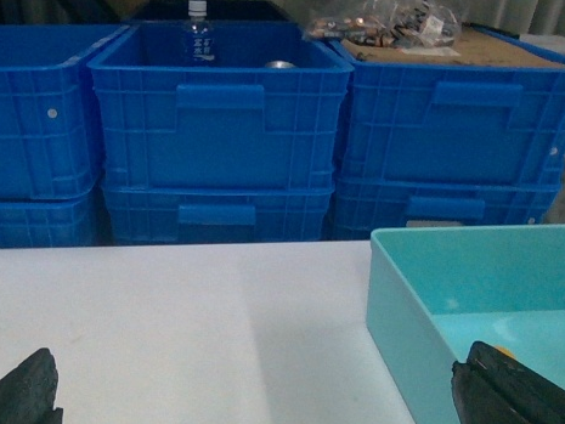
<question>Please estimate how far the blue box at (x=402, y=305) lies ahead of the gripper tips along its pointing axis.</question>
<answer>Roughly 23.8 centimetres</answer>
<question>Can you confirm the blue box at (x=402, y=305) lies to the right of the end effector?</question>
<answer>Yes</answer>
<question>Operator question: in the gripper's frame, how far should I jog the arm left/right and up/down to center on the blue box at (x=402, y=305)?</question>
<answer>Right by 14.0 centimetres, then down by 17.2 centimetres</answer>
